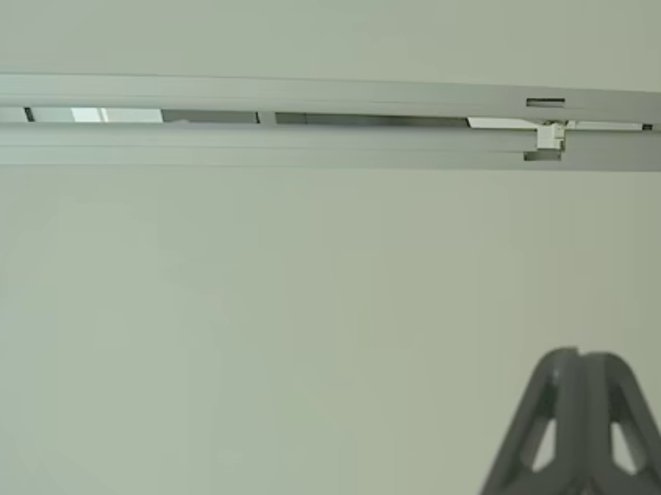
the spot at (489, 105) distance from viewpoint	0.710 metres.
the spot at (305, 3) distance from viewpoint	0.709 metres.
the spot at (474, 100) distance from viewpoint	0.712 metres.
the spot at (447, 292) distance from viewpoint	0.806 metres.
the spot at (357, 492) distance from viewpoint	0.962 metres.
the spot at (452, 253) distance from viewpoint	0.784 metres.
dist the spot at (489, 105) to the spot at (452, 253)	0.157 metres.
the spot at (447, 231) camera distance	0.773 metres.
